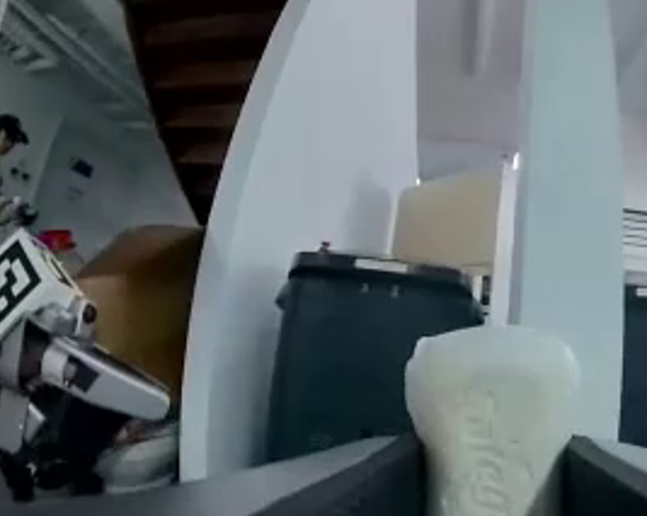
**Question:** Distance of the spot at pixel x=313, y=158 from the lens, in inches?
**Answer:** 59.3 inches.

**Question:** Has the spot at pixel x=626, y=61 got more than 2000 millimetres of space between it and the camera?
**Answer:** Yes.

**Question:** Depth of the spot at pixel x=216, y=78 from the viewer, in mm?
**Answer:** 2236 millimetres.

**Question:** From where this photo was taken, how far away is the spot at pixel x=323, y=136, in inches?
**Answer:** 61.3 inches.

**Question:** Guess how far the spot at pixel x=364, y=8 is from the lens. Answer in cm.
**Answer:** 172.1 centimetres.

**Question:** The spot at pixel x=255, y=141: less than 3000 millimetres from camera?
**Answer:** Yes.

